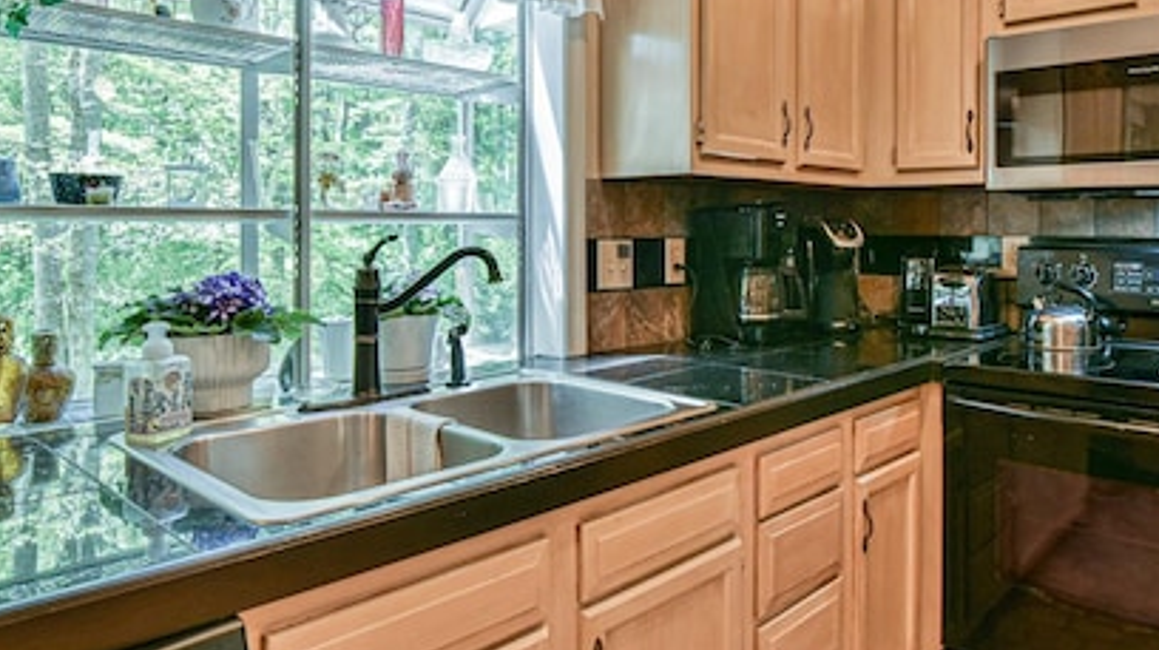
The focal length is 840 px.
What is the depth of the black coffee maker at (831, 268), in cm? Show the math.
Endpoints: (833, 220), (828, 333)
True size ~ 34.6 cm
Size in pixels = sqrt((833 - 828)**2 + (333 - 220)**2) = 113 px
Depth = focal length * true size / size in pixels = 840 * 34.6 / 113 = 257.2 cm
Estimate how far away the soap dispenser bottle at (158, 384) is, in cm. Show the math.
Endpoints: (157, 321), (157, 447)
True size ~ 20.2 cm
Size in pixels = 447 - 321 = 126 px
Depth = focal length * true size / size in pixels = 840 * 20.2 / 126 = 134.7 cm
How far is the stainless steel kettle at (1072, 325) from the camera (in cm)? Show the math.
Endpoints: (1062, 279), (1062, 372)
True size ~ 24.1 cm
Size in pixels = 372 - 279 = 93 px
Depth = focal length * true size / size in pixels = 840 * 24.1 / 93 = 217.7 cm
